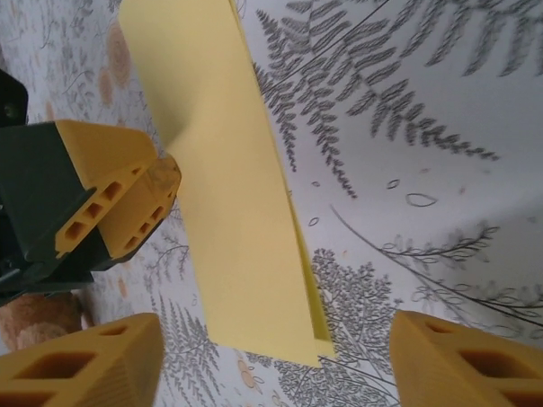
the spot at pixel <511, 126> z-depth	79 mm
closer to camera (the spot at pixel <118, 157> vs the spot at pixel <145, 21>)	the spot at pixel <118, 157>
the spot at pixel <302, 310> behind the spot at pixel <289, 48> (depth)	27 mm
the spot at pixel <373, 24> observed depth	99 mm
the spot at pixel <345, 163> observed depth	117 mm
